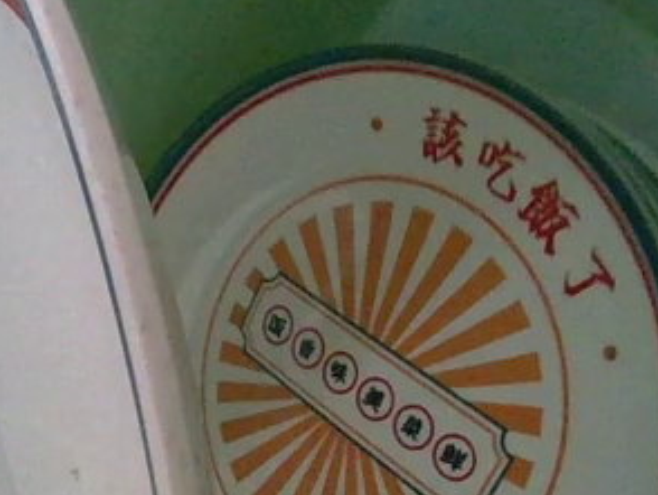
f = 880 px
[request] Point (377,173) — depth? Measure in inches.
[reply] 9
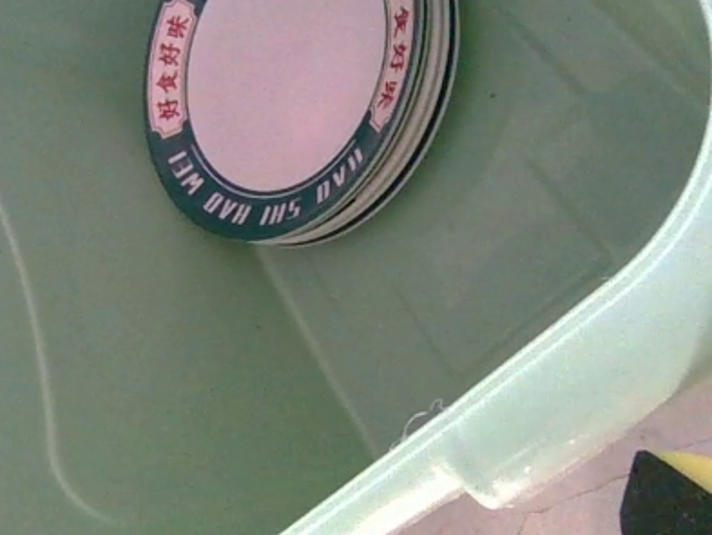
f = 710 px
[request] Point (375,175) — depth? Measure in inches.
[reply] 13
